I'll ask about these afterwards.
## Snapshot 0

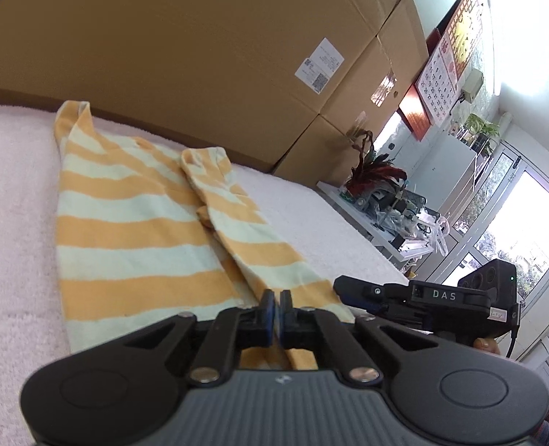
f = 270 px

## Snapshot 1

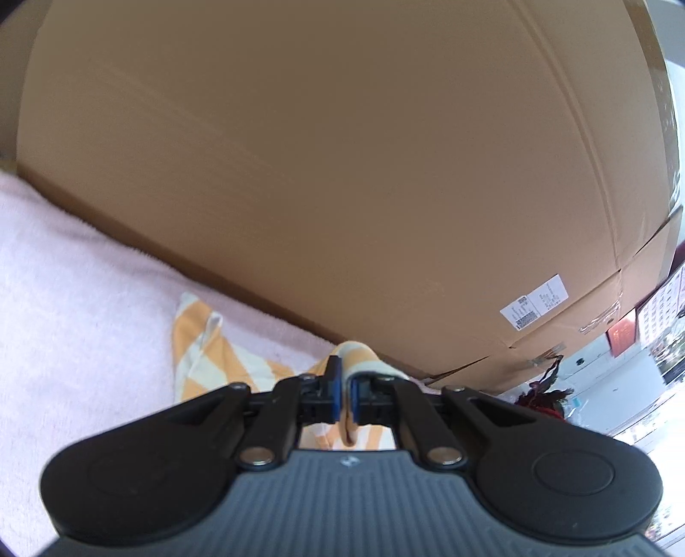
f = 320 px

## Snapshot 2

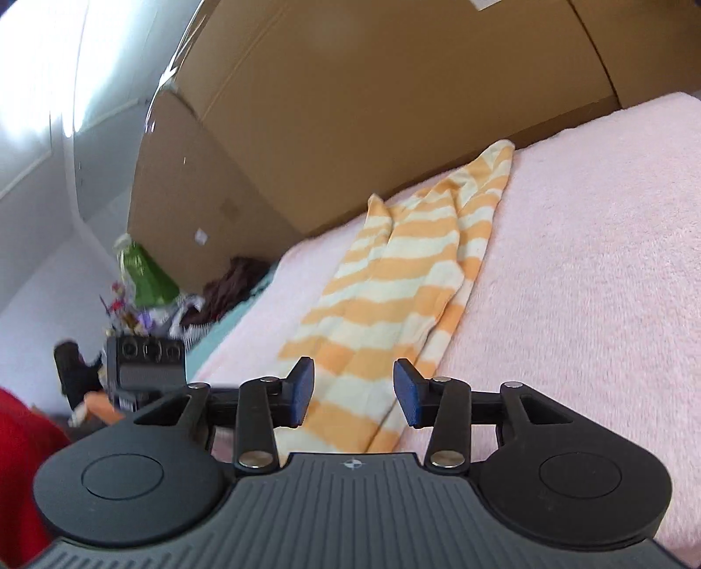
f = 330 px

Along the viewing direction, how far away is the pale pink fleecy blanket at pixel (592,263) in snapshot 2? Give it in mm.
161 mm

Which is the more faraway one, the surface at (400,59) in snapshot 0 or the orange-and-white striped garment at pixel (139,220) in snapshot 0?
the surface at (400,59) in snapshot 0

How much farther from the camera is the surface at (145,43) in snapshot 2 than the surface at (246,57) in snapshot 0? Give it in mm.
690 mm

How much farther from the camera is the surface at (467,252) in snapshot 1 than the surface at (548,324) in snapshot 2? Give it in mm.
125 mm

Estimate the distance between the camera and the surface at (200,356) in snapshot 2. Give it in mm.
680 mm

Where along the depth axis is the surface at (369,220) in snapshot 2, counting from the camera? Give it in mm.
469 mm

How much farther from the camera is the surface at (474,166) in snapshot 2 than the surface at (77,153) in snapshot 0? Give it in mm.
165 mm

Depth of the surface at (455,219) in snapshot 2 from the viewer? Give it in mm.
301 mm

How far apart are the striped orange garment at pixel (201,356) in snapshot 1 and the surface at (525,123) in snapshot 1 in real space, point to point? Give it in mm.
320 mm

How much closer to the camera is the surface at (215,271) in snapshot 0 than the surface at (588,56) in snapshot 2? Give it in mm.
46 mm

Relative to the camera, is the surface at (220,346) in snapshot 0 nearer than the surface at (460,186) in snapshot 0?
yep

